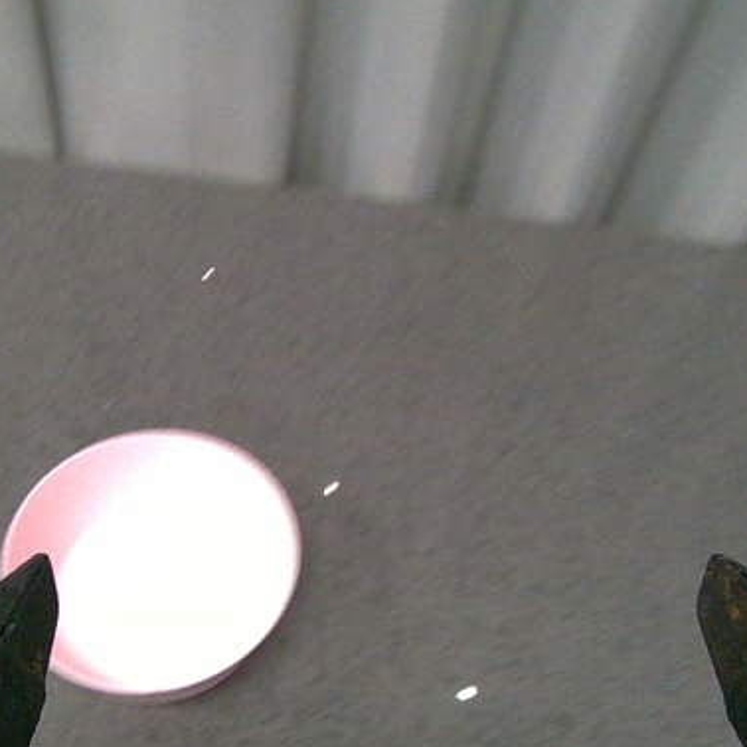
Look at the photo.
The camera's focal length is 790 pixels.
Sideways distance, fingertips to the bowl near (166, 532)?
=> Left by 2.9 in.
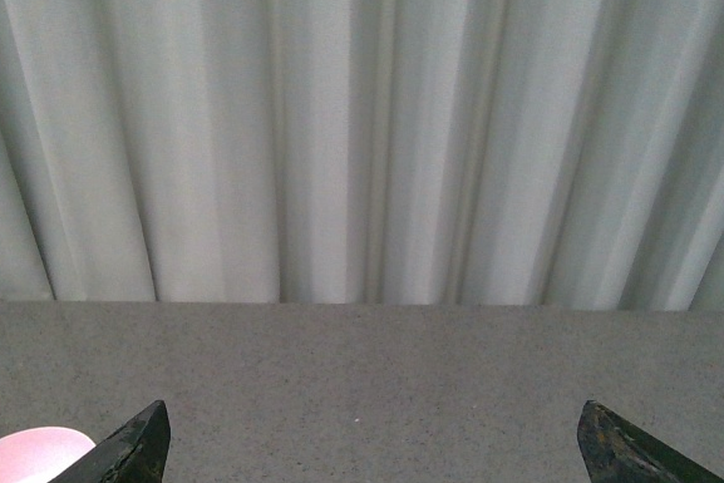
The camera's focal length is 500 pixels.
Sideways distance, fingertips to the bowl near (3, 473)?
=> Left by 10.9 in.
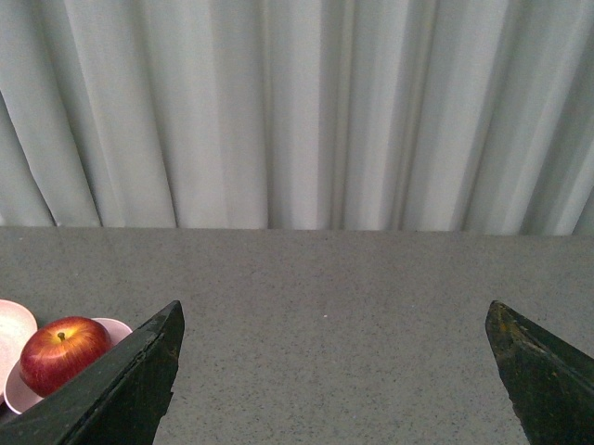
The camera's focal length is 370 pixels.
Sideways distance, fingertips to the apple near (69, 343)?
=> Left by 9.1 in.
